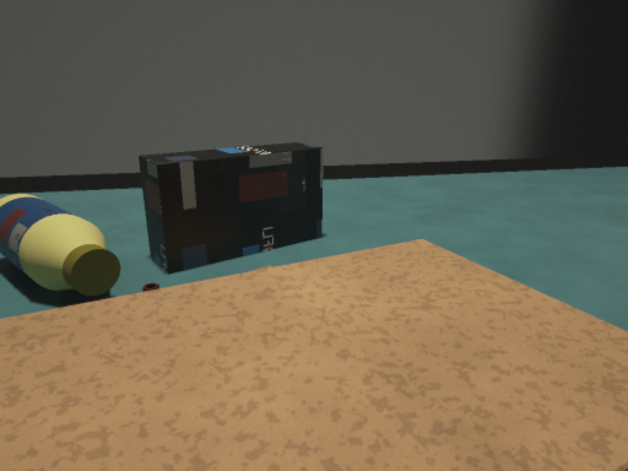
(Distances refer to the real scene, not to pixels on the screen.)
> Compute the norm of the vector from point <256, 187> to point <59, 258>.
14.9 cm
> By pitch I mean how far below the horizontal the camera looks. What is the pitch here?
19°
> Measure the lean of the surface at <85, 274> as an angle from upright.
0°
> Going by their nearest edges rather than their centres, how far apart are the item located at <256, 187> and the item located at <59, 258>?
3.6 cm
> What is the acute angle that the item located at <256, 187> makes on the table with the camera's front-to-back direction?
53°
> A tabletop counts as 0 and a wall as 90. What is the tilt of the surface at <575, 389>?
0°
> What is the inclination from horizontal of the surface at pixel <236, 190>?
90°
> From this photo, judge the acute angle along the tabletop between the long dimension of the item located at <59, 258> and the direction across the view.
42°
